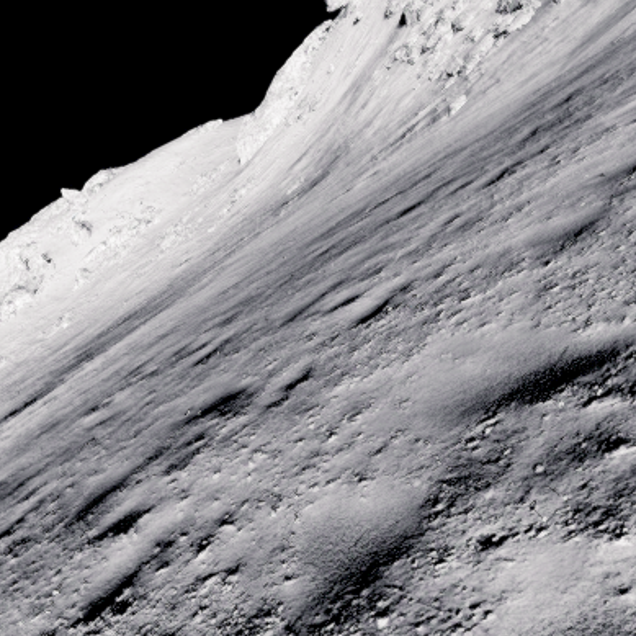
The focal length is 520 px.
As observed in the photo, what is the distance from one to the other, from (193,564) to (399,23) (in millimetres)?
43490

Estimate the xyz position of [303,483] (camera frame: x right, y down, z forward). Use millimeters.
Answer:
(-129, 1220, 3884)

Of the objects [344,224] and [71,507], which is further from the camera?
[344,224]

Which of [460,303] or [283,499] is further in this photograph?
[460,303]

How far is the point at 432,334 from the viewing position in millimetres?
5074

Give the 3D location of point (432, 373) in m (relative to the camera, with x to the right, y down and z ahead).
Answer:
(0.89, 0.45, 4.39)

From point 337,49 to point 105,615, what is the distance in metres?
53.4

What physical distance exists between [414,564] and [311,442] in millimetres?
1775

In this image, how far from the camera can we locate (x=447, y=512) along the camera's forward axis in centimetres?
292

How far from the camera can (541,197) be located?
710 centimetres

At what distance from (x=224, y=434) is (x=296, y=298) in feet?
14.3

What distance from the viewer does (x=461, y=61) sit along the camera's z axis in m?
26.2

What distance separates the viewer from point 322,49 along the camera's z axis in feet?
178

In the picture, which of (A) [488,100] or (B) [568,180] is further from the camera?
(A) [488,100]

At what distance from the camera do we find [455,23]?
2976cm

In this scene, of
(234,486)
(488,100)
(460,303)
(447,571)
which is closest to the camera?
(447,571)

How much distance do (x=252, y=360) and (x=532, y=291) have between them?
12.8 feet

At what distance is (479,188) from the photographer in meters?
9.20

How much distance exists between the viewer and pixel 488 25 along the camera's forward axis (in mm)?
26820

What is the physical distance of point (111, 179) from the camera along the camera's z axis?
7080cm

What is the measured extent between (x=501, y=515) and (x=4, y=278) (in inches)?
2959

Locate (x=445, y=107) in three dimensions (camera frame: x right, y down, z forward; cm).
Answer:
(526, -899, 2323)

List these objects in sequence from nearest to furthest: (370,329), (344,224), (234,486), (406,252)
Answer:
(234,486) → (370,329) → (406,252) → (344,224)
